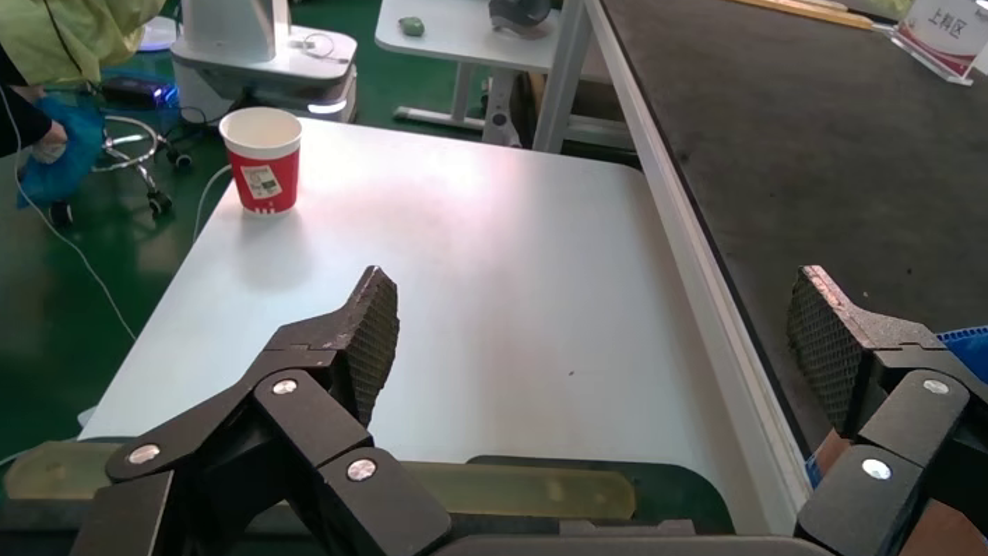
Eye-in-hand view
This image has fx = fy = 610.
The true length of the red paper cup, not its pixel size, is 0.121 meters.
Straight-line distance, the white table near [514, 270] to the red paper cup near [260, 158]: 0.310 meters.
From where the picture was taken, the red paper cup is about 0.659 meters away.
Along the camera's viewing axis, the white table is 0.741 meters out.
